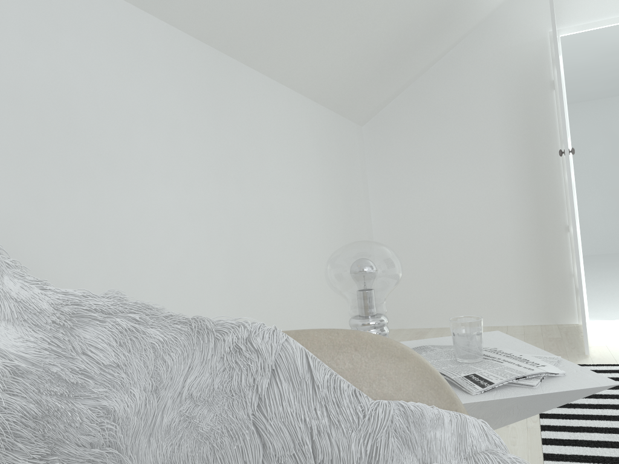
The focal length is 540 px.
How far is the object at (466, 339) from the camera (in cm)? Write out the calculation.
Edges: (466, 315), (466, 363)
True size ≈ 9.7 cm
Size in the image = 363 − 315 = 48 px
Depth = focal length × true size / size in the image = 540 × 9.7 / 48 = 109.1 cm
